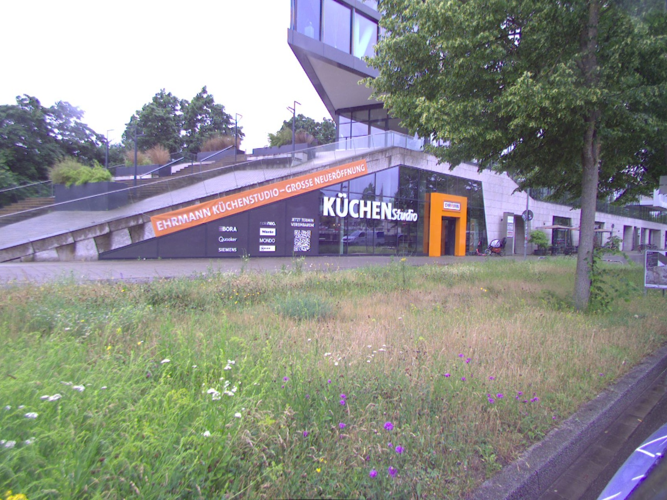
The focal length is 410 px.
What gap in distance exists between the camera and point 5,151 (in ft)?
107

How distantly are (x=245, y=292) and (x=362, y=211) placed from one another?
1589 cm

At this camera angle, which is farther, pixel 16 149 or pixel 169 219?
pixel 16 149

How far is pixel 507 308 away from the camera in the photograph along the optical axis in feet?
23.2

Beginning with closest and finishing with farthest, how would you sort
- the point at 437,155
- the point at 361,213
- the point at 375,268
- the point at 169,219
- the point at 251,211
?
the point at 437,155
the point at 375,268
the point at 169,219
the point at 251,211
the point at 361,213

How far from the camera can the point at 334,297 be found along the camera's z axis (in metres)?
7.97

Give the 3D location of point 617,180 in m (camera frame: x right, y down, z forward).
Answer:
(10.60, -2.51, 15.89)

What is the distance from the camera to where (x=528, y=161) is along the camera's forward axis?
27.3 feet

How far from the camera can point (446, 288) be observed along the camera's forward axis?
9689mm

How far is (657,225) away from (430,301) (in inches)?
3404

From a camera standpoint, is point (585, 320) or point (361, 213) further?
point (361, 213)

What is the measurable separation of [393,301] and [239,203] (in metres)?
12.0

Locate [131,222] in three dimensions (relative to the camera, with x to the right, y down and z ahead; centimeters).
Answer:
(-766, -102, 1539)

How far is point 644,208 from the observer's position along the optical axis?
6887 centimetres

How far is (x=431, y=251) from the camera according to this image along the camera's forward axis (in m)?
27.1

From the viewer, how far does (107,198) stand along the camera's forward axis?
17090 mm

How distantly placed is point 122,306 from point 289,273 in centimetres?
602

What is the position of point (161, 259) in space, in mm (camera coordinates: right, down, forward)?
(-6785, 360, 16005)

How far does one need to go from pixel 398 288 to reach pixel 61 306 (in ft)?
20.5

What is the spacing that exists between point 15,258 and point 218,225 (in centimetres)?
717

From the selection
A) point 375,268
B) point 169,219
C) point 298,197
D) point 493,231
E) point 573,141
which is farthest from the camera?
point 493,231

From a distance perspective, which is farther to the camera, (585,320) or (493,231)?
(493,231)

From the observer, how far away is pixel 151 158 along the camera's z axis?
960 inches
